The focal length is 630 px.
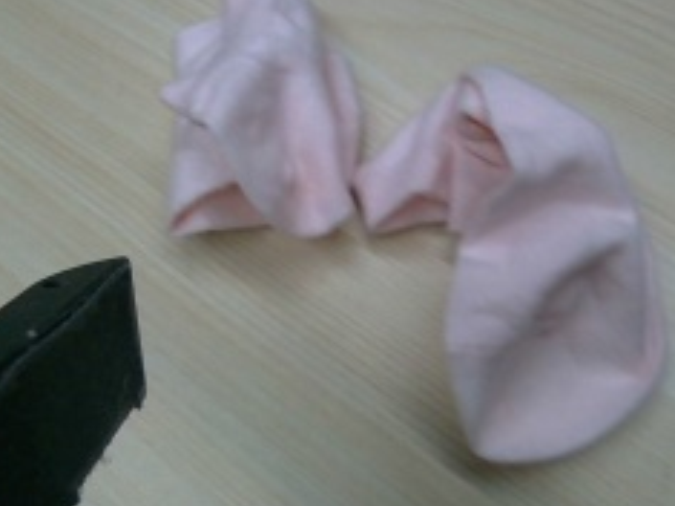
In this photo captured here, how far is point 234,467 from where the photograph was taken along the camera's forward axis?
17.0cm

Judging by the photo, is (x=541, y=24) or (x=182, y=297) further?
(x=541, y=24)

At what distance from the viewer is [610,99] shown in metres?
0.201

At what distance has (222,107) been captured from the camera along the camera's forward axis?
180 millimetres

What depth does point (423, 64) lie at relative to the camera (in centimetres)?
21.5

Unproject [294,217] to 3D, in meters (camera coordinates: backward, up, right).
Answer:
(-0.185, 0.011, -0.012)

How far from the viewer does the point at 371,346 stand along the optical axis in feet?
0.584

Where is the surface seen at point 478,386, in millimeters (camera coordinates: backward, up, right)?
(-158, -34, 36)

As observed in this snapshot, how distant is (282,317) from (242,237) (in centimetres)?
3.0

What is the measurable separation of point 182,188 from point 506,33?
4.93 inches

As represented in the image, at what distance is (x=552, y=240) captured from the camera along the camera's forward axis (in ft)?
0.528

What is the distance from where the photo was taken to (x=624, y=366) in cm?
16.4

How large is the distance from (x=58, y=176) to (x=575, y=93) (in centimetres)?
17.5

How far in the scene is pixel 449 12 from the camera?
223mm

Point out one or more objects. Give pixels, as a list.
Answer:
- pink cloth [469,228]

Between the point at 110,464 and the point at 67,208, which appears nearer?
the point at 110,464

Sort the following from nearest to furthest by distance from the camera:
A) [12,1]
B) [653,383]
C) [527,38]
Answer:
[653,383], [527,38], [12,1]

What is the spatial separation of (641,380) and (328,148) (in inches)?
4.35
